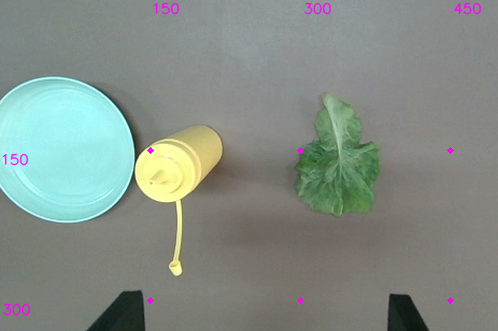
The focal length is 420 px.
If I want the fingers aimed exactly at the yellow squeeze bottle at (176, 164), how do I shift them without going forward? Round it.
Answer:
left by 11 centimeters, up by 2 centimeters
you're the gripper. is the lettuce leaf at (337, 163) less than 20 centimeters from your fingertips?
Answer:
no
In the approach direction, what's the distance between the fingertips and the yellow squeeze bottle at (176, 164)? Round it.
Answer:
25 centimeters
